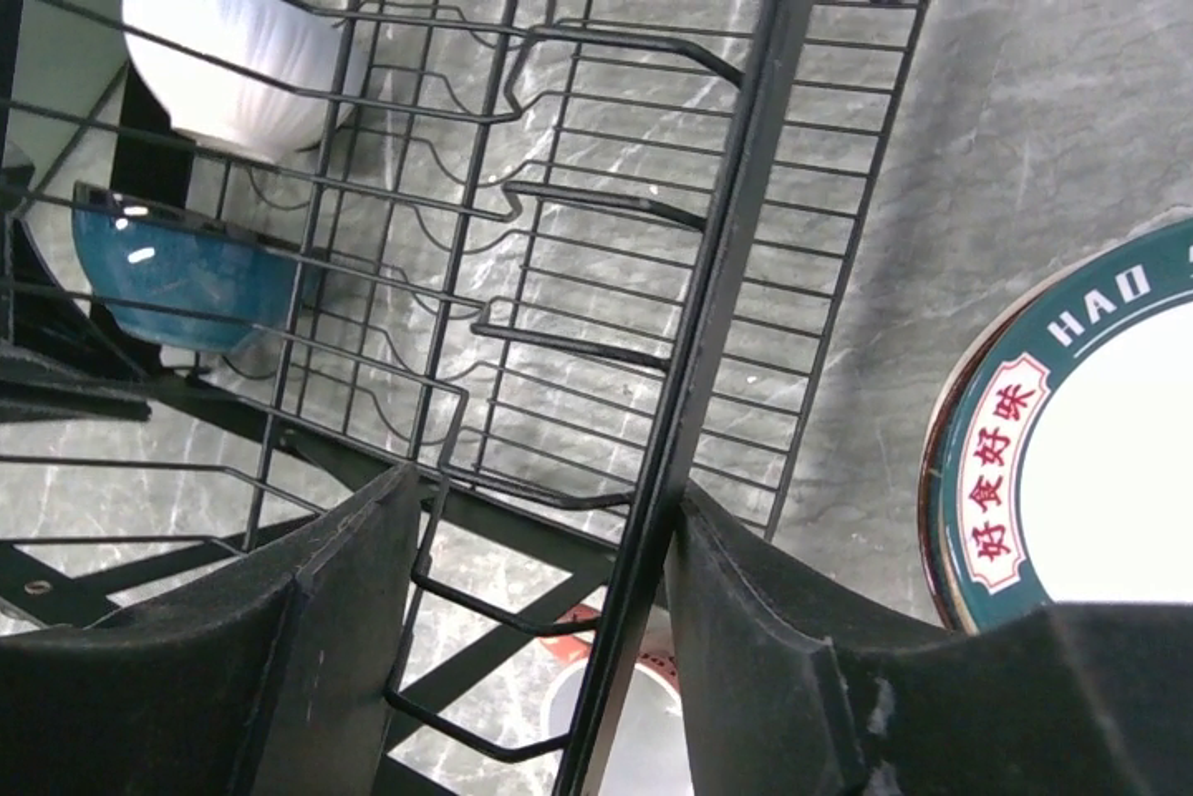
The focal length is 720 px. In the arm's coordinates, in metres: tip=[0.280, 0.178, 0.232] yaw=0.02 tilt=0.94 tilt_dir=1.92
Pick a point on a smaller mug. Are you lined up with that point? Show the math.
Smaller mug: pixel (648, 763)
Where the gripper would land if it went straight down: (744, 433)
Gap right in the picture ≈ -0.047 m
Gap up in the picture ≈ -0.169 m
Picture right, in the arm's axes = (cos(yaw), sin(yaw)) = (cos(0.02), sin(0.02)) = (1.000, 0.020)
Picture up, in the arm's axes = (-sin(yaw), cos(yaw)) = (-0.020, 1.000)
Move = gap right * picture right + gap up * picture up = -0.047 * (1.000, 0.020) + (-0.169) * (-0.020, 1.000) = (-0.044, -0.170) m
Goal = tip + move = (0.280, 0.178) + (-0.044, -0.170) = (0.236, 0.008) m
Length of the move = sqrt((-0.044)^2 + (-0.170)^2) = 0.176 m
Lined up (within 0.02 m)? 0.176 >= 0.02, so no
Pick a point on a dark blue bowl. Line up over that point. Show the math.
Dark blue bowl: pixel (169, 257)
Where the gripper would land if it went straight down: (744, 433)
Gap right in the picture ≈ -0.259 m
Gap up in the picture ≈ 0.086 m
Picture right, in the arm's axes = (cos(yaw), sin(yaw)) = (cos(0.02), sin(0.02)) = (1.000, 0.020)
Picture up, in the arm's axes = (-sin(yaw), cos(yaw)) = (-0.020, 1.000)
Move = gap right * picture right + gap up * picture up = -0.259 * (1.000, 0.020) + 0.086 * (-0.020, 1.000) = (-0.261, 0.081) m
Goal = tip + move = (0.280, 0.178) + (-0.261, 0.081) = (0.019, 0.259) m
Length of the move = sqrt((-0.261)^2 + 0.081^2) = 0.273 m
Lined up to begin with (within 0.02 m)? 0.273 >= 0.02, so no
